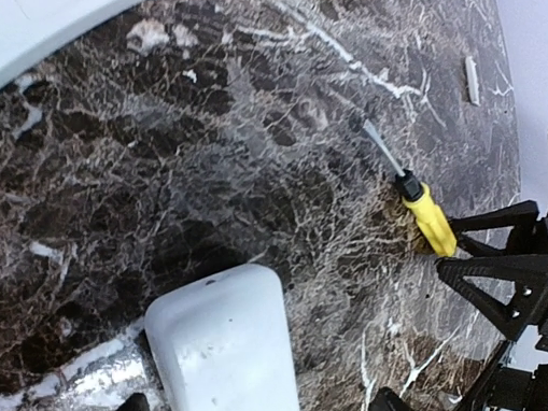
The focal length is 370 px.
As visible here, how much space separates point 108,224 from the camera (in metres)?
0.111

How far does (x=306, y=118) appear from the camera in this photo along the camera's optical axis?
17.2 cm

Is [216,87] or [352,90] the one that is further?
[352,90]

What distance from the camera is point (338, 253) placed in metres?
0.189

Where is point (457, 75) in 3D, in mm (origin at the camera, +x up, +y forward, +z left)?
(126, 315, -178)

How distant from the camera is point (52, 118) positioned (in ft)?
0.321

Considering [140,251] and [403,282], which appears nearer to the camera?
[140,251]

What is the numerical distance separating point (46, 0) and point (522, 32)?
2.425 ft

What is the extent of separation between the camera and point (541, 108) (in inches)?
20.57

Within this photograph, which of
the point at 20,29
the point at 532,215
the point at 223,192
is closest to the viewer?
the point at 20,29

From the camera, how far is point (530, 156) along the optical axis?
0.543 m

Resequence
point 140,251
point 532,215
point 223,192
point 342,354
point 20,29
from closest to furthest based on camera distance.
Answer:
point 20,29
point 140,251
point 223,192
point 342,354
point 532,215

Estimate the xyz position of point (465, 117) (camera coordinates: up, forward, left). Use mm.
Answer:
(87, 326, -190)

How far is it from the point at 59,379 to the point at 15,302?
0.030 meters

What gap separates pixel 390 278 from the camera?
0.740 ft

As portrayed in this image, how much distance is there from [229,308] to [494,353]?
1.715 ft

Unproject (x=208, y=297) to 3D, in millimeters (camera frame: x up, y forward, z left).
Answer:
(-30, 118, 22)

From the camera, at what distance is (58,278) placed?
10.0cm

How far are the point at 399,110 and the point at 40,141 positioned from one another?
212mm

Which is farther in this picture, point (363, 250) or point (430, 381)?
point (430, 381)

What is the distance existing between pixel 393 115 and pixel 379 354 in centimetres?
15.5

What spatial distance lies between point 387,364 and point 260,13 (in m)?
0.227

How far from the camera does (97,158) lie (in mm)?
109
